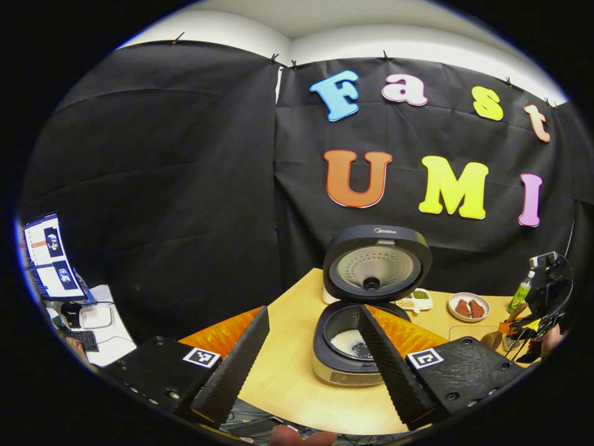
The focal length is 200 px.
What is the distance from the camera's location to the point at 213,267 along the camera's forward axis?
80.2 centimetres

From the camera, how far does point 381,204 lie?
80.2cm

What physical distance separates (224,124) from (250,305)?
1005 mm

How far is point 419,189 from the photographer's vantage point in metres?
0.719

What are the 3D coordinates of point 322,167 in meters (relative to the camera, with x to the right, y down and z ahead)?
(0.116, -0.296, 0.888)

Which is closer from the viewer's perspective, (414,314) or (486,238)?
(414,314)

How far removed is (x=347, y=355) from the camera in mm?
269

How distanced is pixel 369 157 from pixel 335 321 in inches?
29.88

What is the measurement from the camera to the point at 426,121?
0.627 meters

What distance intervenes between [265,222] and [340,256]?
26.35 inches

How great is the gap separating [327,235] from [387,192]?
358 mm

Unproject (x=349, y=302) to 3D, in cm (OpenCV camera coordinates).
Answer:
(12.4, 22.0, 43.1)

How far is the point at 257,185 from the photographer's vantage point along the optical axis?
0.910 m

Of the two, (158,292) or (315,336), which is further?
(158,292)

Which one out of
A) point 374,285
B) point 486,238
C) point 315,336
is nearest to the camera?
point 315,336

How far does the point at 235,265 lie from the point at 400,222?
780mm

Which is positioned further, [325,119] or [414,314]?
[325,119]

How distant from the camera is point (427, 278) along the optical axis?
2.362ft

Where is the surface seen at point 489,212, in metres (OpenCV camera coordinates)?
(0.836, -0.059, 0.556)

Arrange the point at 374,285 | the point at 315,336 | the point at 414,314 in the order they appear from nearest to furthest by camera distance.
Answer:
the point at 315,336 < the point at 374,285 < the point at 414,314

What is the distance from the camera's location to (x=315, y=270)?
2.889 feet

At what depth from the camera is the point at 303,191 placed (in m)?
0.938

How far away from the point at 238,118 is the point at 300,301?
907 millimetres
